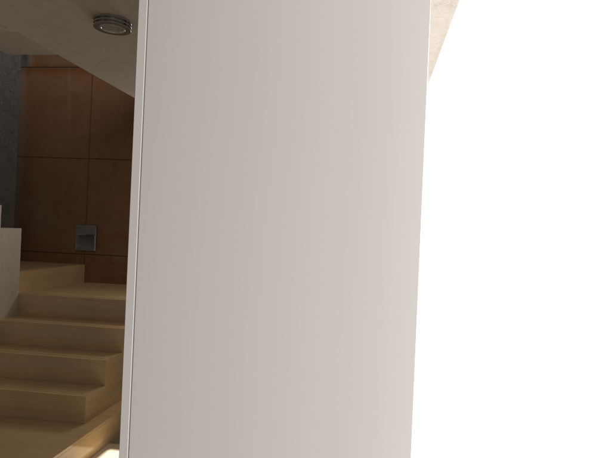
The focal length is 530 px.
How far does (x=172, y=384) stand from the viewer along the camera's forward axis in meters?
1.10

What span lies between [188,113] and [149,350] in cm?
50

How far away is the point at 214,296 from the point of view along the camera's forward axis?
1085 mm

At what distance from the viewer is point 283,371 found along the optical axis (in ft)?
3.50

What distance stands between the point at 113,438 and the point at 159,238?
315 centimetres

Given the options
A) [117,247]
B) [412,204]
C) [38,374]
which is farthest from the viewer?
[117,247]

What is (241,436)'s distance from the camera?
1.08m

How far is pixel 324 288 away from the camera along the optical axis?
3.47ft

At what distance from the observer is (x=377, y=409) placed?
104 cm

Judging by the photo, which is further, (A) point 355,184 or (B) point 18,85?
(B) point 18,85

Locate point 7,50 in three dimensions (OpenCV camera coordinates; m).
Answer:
(-2.27, -1.36, 4.04)

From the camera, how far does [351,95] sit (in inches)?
41.5

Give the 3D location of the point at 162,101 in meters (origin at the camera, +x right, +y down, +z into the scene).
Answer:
(-0.30, -0.27, 1.10)

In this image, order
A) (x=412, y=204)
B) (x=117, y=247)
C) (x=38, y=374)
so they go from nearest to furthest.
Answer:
(x=412, y=204) → (x=38, y=374) → (x=117, y=247)

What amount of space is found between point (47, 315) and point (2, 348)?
1.48 ft

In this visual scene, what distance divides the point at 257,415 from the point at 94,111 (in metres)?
5.02

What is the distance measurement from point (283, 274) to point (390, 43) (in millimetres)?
506

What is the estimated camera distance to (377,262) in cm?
104

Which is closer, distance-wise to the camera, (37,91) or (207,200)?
(207,200)

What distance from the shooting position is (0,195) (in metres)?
5.27

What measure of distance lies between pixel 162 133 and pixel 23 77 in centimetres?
528

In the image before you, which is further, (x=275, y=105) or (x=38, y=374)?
(x=38, y=374)

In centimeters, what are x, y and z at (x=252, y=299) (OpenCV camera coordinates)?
(-11, 14, 108)
